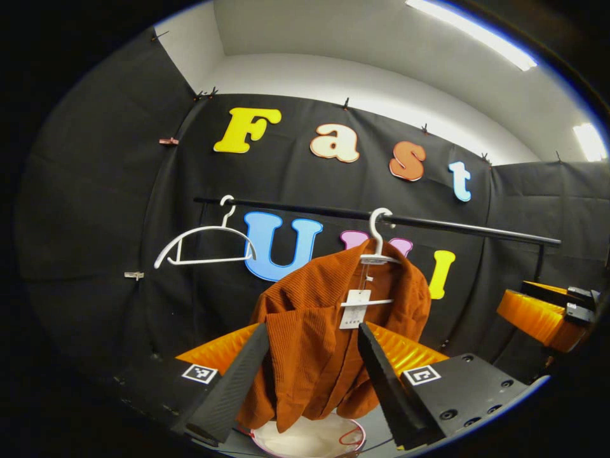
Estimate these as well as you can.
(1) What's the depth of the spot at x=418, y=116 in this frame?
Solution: 134.8 cm
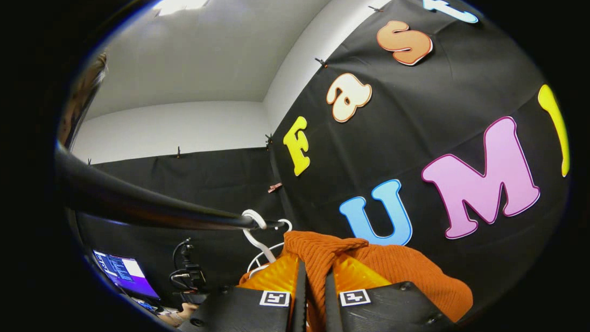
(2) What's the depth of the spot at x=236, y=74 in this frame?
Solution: 186.7 cm
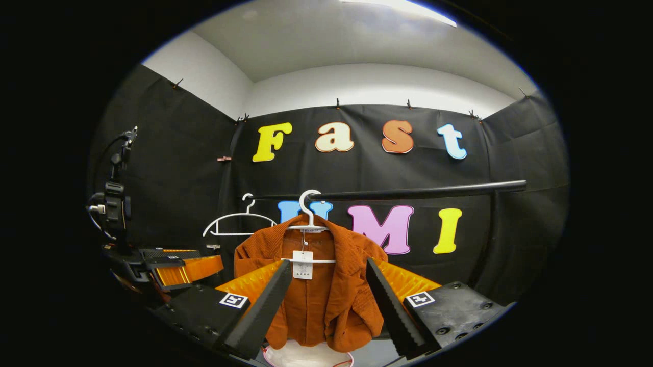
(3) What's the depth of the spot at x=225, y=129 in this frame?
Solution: 97.4 cm
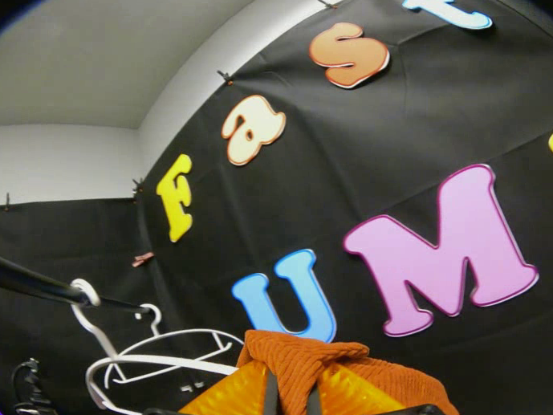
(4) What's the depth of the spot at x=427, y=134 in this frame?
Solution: 42.4 cm
